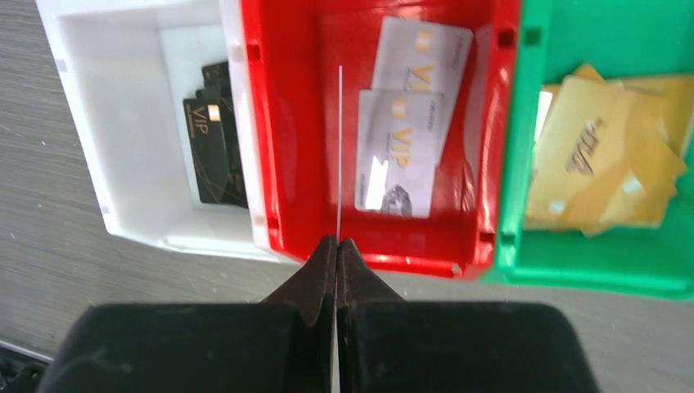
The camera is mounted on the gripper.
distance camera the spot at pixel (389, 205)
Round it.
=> around 10 inches
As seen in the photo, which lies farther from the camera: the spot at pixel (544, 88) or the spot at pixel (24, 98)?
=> the spot at pixel (24, 98)
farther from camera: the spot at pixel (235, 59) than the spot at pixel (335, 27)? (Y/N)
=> N
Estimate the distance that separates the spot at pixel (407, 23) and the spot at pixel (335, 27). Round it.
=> around 2 inches
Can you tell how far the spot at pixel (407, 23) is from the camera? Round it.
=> around 8 inches
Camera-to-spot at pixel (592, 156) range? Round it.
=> around 8 inches
